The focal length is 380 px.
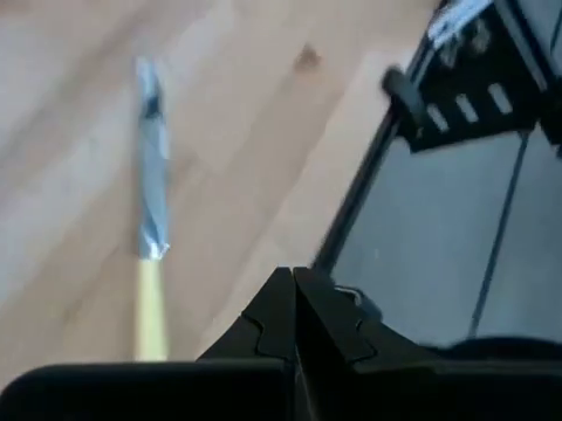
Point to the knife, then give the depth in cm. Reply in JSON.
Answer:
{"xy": [148, 234], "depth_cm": 19.7}

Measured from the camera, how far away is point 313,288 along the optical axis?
0.090 meters

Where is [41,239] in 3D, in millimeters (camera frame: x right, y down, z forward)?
(-111, 13, 167)

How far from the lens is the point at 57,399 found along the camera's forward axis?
0.113ft

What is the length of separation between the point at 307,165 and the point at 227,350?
8.69 inches

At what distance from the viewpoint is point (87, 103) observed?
0.185 meters

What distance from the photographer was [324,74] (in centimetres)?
29.4

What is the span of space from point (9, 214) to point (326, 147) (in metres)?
0.205

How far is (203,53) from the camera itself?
23.0 centimetres

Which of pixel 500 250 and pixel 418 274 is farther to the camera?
pixel 500 250

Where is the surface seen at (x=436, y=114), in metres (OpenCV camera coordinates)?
(0.226, -0.141, 0.572)

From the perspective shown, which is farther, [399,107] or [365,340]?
[399,107]

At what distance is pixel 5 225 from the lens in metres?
0.158

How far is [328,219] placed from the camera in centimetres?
28.0

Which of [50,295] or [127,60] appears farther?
[127,60]

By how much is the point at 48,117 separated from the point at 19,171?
3.0 centimetres

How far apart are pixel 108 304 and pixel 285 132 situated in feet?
0.515

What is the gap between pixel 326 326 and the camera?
0.071m
